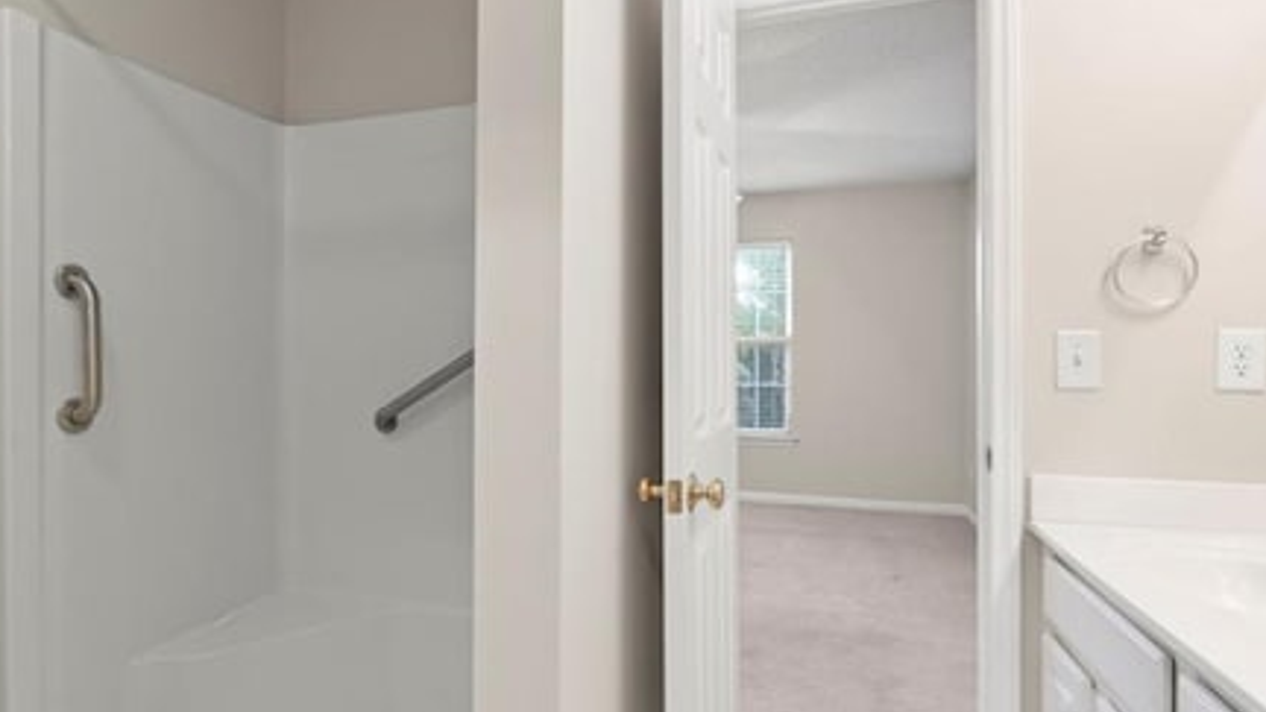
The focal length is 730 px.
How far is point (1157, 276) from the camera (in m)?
1.53
